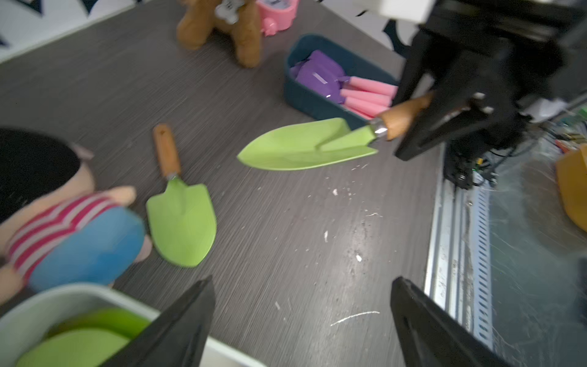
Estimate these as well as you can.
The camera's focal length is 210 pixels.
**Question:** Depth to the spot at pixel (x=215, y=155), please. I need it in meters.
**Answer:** Roughly 0.323 meters.

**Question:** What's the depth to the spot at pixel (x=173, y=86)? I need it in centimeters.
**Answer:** Roughly 35.6 centimeters.

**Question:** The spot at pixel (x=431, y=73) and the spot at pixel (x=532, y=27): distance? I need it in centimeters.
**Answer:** Roughly 6.1 centimeters.

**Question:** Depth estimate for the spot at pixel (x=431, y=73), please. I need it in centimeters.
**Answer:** Roughly 16.3 centimeters.

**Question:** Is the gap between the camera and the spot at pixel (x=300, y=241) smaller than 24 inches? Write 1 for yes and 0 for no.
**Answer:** 1

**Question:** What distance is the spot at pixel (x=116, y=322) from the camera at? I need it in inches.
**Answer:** Roughly 7.4 inches.

